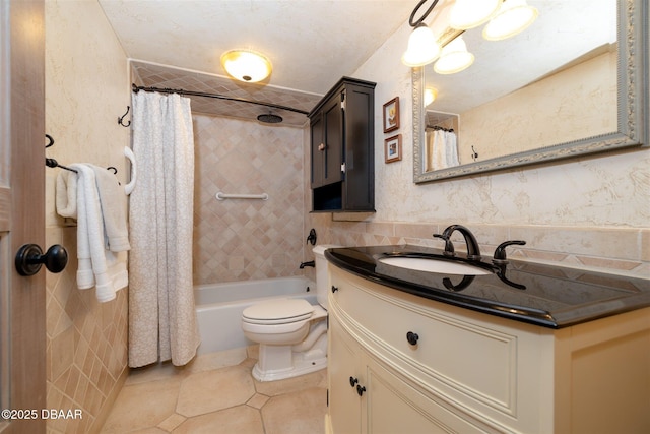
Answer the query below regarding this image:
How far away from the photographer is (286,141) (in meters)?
2.84

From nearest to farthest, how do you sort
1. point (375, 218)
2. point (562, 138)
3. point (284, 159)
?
point (562, 138) < point (375, 218) < point (284, 159)

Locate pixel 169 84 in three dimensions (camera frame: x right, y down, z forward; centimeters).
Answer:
(-125, -106, 200)

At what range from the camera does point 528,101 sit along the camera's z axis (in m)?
0.86

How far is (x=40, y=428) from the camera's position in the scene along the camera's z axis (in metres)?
0.50

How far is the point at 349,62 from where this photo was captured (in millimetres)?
1740

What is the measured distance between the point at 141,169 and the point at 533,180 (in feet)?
7.25

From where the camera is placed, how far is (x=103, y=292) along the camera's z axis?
967mm

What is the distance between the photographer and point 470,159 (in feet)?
3.44

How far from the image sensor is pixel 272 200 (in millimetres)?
2783

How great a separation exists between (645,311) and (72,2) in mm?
2087

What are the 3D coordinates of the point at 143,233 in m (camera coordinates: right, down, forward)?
(-1.24, 0.11, 1.71)

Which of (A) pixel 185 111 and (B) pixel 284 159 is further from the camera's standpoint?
(B) pixel 284 159

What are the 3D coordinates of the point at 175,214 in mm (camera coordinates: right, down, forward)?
(-1102, -15, 1839)

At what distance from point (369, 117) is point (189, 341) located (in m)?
1.96

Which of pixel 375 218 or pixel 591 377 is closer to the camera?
pixel 591 377

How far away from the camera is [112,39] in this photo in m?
1.41

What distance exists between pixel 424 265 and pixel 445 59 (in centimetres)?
95

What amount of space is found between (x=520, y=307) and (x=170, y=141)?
218cm

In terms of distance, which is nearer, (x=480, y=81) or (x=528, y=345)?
(x=528, y=345)

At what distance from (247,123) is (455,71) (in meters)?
2.12

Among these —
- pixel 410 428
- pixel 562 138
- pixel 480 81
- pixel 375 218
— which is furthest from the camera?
pixel 375 218

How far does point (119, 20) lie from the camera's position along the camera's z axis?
1368 mm
